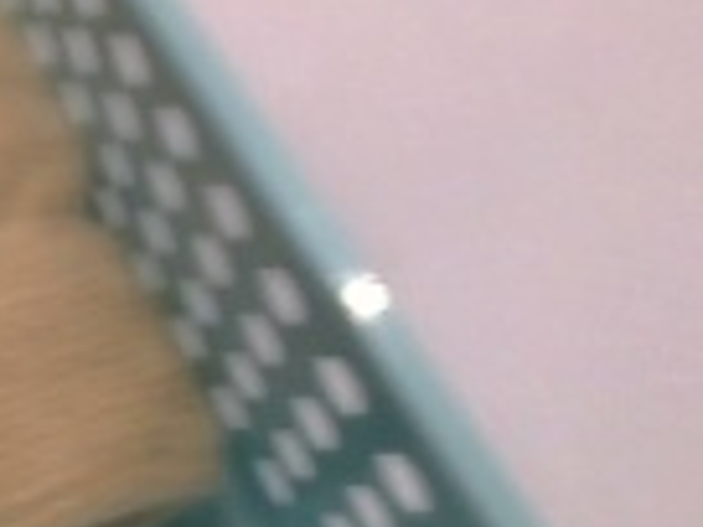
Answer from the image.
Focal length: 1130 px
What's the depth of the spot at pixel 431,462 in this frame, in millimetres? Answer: 145
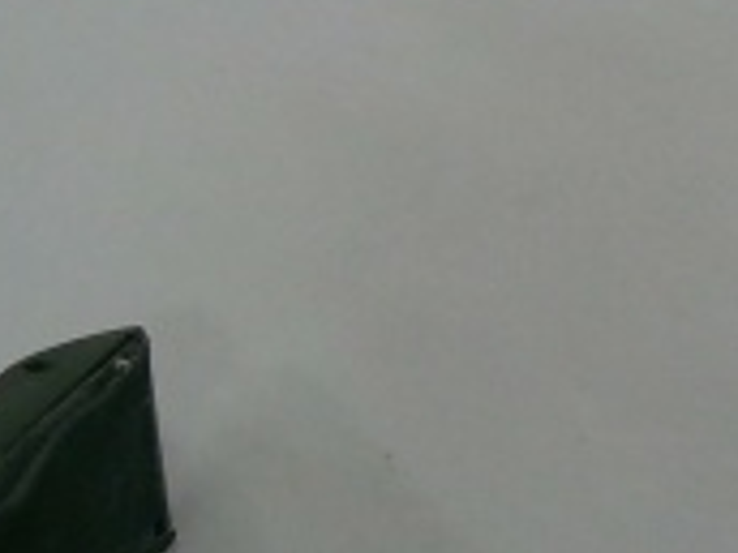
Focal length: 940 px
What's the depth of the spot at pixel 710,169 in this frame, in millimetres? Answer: 118
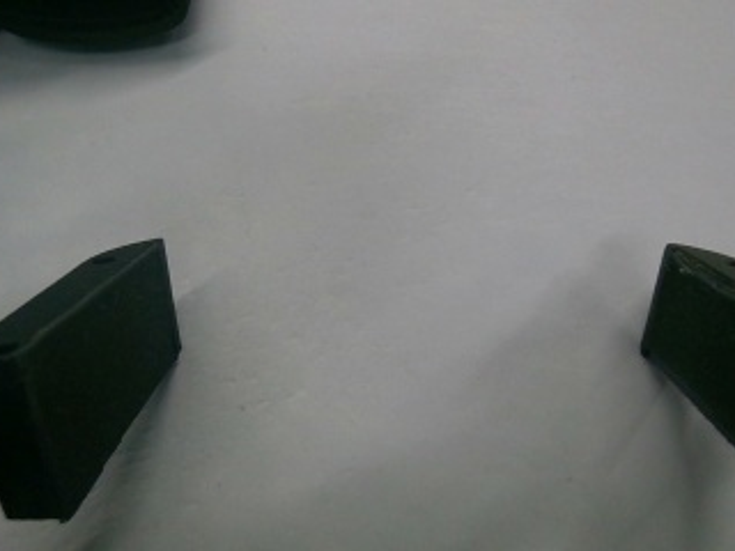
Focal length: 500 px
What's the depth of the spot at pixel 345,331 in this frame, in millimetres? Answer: 99
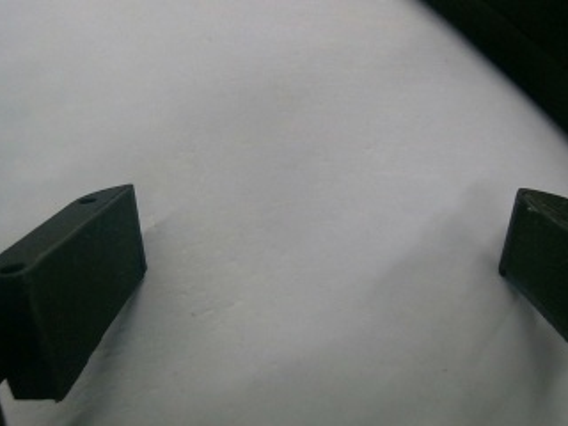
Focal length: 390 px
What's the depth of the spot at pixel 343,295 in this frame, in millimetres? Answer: 95
